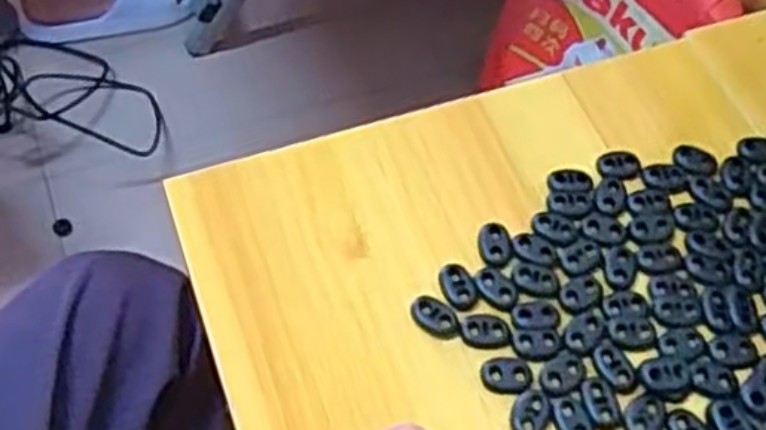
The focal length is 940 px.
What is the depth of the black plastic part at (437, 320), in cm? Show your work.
Edge pixels: (412, 301), (458, 334)
Physical size ≈ 2.4 cm
Apparent size = √((458 − 412)² + (334 − 301)²) = 57 px
Depth = focal length × physical size / apparent size = 940 × 2.4 / 57 = 39.6 cm
